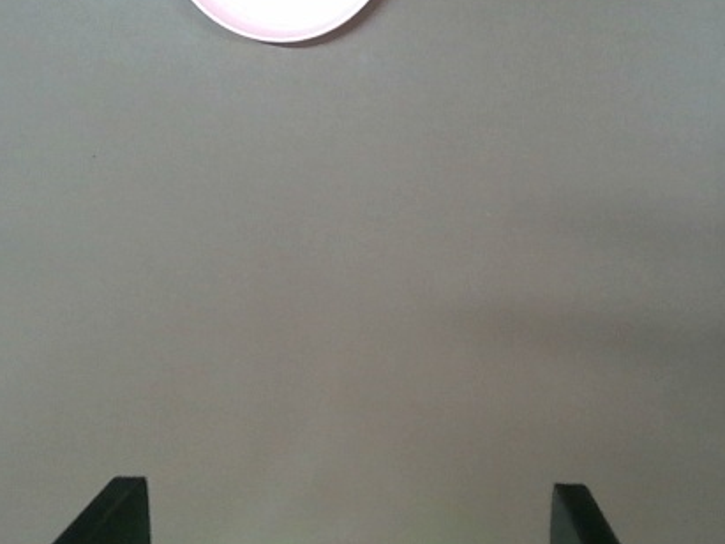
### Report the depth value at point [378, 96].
roughly 23.5 in

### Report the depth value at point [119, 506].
roughly 5.5 in

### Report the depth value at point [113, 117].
roughly 24.7 in

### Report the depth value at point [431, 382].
roughly 26.0 in

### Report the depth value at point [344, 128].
roughly 23.9 in

